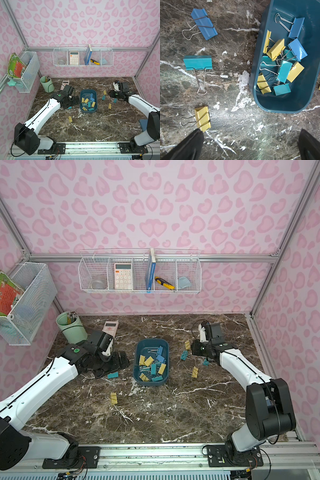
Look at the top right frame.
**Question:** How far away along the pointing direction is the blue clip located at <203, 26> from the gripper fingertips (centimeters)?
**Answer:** 14.4cm

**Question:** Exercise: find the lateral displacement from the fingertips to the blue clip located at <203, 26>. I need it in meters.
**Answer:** 0.086m to the left

